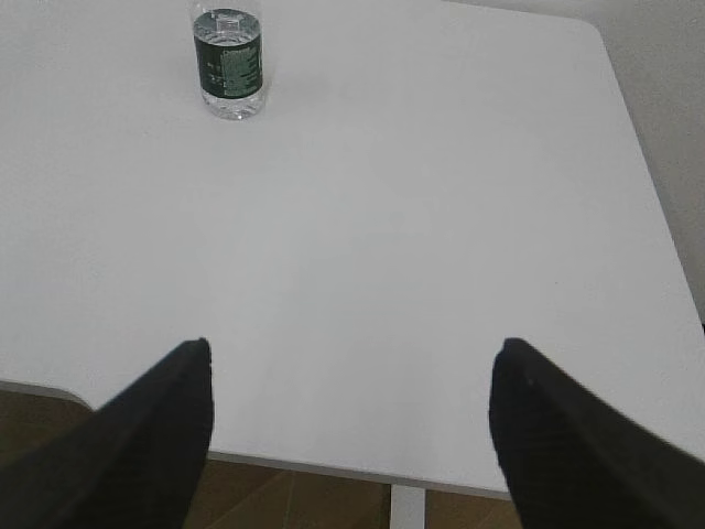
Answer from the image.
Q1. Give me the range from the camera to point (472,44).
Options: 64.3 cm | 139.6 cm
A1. 64.3 cm

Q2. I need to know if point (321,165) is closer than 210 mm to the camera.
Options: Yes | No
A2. No

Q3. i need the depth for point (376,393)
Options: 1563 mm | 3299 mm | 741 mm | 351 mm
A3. 351 mm

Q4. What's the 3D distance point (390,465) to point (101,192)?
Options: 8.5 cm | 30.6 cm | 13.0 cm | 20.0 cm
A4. 30.6 cm

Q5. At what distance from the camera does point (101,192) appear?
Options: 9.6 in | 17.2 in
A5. 17.2 in

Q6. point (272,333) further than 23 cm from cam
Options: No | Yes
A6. Yes

